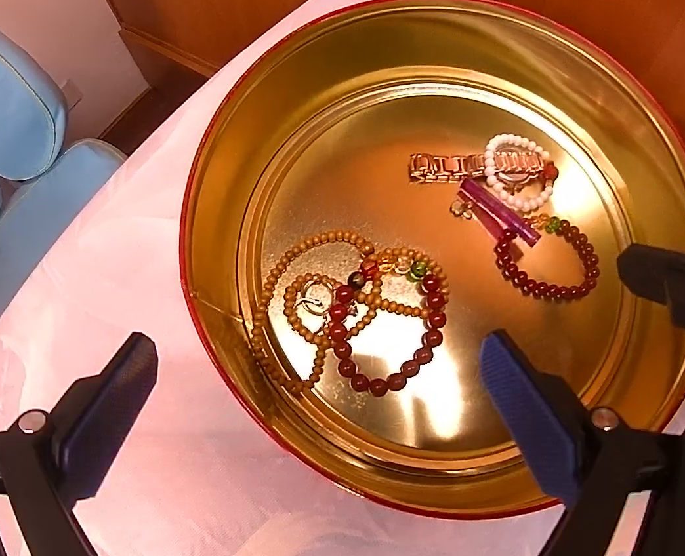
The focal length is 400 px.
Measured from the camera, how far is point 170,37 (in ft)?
2.438

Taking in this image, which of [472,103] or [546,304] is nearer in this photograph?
[546,304]

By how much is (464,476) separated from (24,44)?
1153 mm

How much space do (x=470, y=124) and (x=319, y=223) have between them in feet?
0.410

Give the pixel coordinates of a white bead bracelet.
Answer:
(508, 196)

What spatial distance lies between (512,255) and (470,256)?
2.7 centimetres

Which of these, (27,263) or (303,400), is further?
(27,263)

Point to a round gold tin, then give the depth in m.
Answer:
(649,163), 0.191 m

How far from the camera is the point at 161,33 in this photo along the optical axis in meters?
0.750

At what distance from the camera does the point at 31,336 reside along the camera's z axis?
223 mm

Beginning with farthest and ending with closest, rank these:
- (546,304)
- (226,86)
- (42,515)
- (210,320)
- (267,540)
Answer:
(226,86) > (546,304) > (267,540) > (210,320) > (42,515)

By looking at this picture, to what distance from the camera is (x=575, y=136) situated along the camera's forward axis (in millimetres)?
239

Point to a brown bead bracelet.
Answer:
(551,288)

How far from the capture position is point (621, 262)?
100mm

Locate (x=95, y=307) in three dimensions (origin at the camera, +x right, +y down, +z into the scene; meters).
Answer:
(-0.161, 0.024, 0.229)

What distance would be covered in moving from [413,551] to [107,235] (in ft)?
0.909

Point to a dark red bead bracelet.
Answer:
[387,379]

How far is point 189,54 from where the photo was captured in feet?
2.500

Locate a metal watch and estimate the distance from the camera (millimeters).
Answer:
(443,166), 242 millimeters

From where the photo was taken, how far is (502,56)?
0.743ft

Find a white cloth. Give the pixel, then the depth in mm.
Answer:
[164, 452], 205 mm

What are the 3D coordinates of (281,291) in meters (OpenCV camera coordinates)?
(-0.034, 0.008, 0.225)

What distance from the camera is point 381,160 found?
0.808 feet
